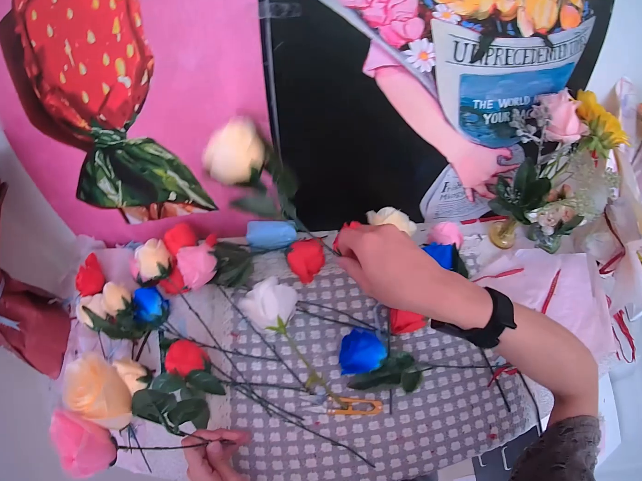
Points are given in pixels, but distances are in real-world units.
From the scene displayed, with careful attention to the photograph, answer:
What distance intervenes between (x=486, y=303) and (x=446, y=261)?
158 mm

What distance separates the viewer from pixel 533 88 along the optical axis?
0.26m

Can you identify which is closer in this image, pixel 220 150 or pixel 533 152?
pixel 220 150

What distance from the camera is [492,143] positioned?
343 mm

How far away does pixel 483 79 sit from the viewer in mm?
259

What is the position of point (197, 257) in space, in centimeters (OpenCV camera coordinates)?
(-16.0, 2.3, 34.3)

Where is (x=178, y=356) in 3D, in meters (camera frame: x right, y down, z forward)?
(-0.176, 0.143, 0.299)

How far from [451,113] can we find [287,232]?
0.926 ft

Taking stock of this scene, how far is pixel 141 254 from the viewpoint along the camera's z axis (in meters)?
0.35

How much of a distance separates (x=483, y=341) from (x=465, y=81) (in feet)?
0.94

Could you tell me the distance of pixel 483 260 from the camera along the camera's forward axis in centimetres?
44.1

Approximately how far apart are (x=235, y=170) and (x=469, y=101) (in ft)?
0.93

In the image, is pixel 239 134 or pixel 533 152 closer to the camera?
pixel 239 134

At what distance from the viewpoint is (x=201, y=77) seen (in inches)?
9.64

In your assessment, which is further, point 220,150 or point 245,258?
point 245,258

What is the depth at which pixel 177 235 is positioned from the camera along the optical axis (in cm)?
37.7

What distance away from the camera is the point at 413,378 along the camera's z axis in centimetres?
30.7

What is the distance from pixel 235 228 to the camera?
499 millimetres

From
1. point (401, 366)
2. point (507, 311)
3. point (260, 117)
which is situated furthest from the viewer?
point (401, 366)

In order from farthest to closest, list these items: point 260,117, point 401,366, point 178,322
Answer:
point 178,322, point 401,366, point 260,117

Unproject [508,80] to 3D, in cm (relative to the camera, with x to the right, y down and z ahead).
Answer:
(23.2, -20.0, 25.6)

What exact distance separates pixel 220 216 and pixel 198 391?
0.28 meters

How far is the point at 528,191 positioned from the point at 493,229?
13.9cm
